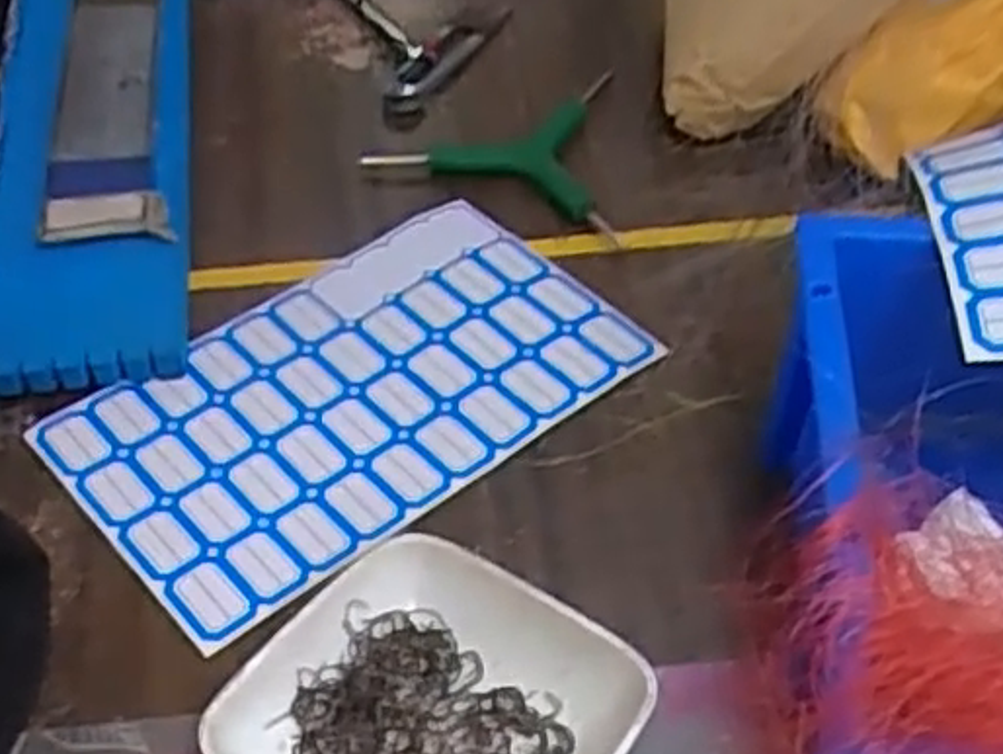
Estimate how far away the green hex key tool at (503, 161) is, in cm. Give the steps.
Edges: (359, 164), (615, 241)
Actual size across the line of sight ≈ 11.8 cm
Size in pixels = √((615 − 359)² + (241 − 164)²) = 267 px
Focal length ≈ 1210 px
Depth = focal length × actual size ÷ size in pixels = 1210 × 11.8 ÷ 267 = 53.5 cm
